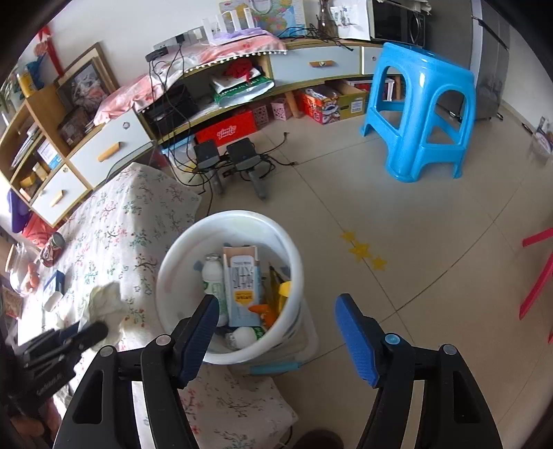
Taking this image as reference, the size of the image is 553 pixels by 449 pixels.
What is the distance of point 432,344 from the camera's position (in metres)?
0.383

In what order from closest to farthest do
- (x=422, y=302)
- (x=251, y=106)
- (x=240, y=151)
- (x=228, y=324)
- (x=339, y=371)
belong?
(x=228, y=324)
(x=339, y=371)
(x=422, y=302)
(x=240, y=151)
(x=251, y=106)

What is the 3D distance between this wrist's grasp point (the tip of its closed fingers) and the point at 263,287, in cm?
18.3

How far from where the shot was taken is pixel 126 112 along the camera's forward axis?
0.526 m

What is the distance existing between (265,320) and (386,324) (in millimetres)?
334

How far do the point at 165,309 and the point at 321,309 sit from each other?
36.6 centimetres

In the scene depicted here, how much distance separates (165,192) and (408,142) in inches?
28.78

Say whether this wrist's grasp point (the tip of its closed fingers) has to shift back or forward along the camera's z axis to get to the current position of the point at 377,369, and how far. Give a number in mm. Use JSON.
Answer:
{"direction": "back", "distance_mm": 70}

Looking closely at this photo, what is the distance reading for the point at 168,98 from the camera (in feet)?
1.884

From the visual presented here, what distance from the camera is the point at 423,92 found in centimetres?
38.6

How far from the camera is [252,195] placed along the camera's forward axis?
71.0 centimetres

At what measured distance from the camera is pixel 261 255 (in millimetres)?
312

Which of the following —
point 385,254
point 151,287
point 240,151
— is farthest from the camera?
point 240,151

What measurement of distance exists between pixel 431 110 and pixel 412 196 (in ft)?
1.000

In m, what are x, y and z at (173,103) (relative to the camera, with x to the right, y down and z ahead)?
(-0.392, -0.527, 0.606)

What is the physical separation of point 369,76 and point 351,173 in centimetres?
71.1

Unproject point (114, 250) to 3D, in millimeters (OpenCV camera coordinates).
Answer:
(-264, 12, 271)

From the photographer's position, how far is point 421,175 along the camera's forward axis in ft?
2.112

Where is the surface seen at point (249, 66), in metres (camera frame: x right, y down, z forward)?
(-0.124, -0.765, 0.679)

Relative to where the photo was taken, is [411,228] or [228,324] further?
[411,228]

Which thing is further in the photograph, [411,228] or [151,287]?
[411,228]

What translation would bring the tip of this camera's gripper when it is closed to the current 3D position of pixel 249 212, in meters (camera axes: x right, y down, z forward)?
(-0.036, -0.075, 0.136)

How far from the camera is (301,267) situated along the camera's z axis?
0.715 ft

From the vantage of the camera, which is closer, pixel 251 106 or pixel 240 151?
pixel 240 151

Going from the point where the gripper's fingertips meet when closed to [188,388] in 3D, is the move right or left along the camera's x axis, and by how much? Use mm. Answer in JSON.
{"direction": "left", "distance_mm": 97}

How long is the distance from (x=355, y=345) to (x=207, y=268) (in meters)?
0.262

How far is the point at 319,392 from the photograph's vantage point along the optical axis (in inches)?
15.40
